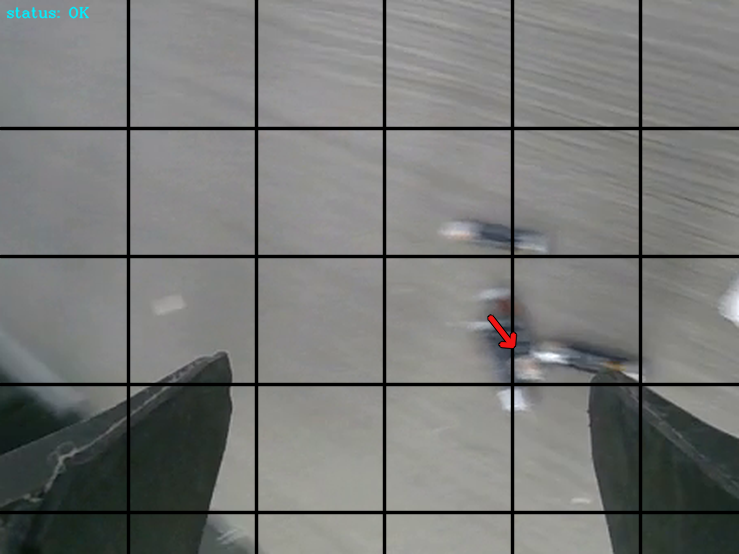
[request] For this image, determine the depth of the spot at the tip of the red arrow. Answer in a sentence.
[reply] From where the picture was taken, the spot at the tip of the red arrow is about 0.312 m away.
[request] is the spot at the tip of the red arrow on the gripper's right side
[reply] Yes.
